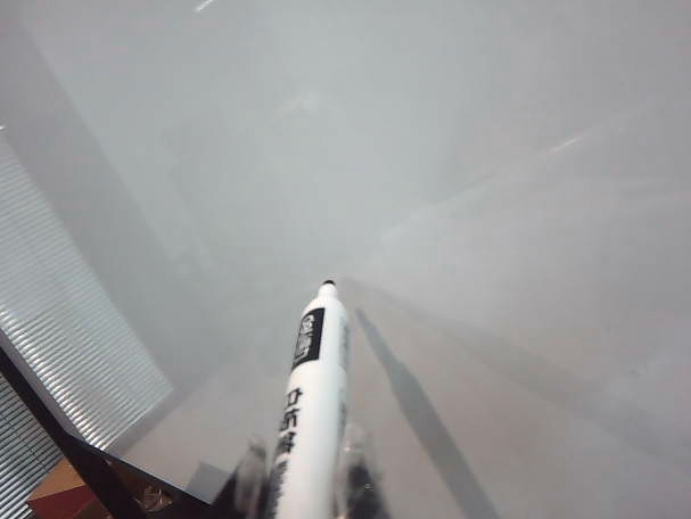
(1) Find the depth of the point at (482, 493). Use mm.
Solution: About 216 millimetres.
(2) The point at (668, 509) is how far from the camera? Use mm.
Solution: About 159 millimetres.
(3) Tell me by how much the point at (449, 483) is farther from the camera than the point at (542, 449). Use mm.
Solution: About 46 millimetres.
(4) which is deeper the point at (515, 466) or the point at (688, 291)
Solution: The point at (515, 466).
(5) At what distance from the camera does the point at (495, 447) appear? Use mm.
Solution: About 196 millimetres.
